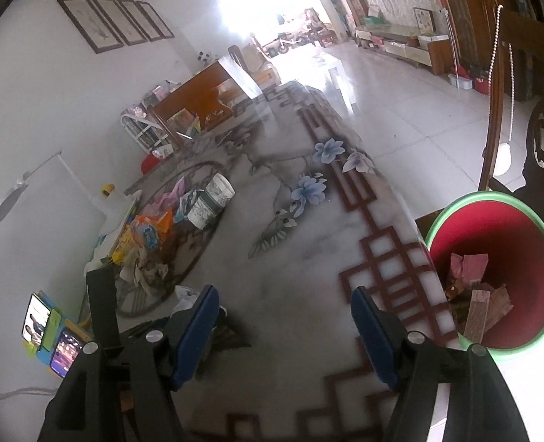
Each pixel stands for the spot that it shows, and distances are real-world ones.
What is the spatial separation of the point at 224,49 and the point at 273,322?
4003 mm

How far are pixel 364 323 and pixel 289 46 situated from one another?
16.971ft

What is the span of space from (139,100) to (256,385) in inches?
63.98

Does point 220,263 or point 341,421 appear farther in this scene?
point 220,263

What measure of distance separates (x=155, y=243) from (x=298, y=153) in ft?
0.964

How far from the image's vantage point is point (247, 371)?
0.220 metres

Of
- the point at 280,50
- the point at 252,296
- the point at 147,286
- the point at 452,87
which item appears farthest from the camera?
the point at 280,50

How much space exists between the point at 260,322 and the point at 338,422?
0.141m

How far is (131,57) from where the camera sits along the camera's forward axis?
133.3cm

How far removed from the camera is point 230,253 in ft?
1.131

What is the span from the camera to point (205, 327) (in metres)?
0.093

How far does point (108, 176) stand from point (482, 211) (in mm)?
1323

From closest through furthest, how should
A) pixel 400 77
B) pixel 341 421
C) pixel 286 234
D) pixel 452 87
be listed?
1. pixel 341 421
2. pixel 286 234
3. pixel 452 87
4. pixel 400 77

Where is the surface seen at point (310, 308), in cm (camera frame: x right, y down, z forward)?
(3.9, 9.1, 23.3)

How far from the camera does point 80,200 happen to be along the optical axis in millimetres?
711

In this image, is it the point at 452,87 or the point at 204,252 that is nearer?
the point at 204,252

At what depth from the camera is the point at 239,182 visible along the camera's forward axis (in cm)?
45.0

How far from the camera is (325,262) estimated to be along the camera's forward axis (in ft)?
0.844

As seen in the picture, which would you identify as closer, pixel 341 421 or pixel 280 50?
pixel 341 421

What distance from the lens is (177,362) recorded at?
6.5 centimetres

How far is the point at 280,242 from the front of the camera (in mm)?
308

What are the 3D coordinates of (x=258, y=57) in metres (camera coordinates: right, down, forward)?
(-0.240, -2.534, 3.035)

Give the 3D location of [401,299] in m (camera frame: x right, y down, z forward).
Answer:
(0.120, 0.072, 0.187)
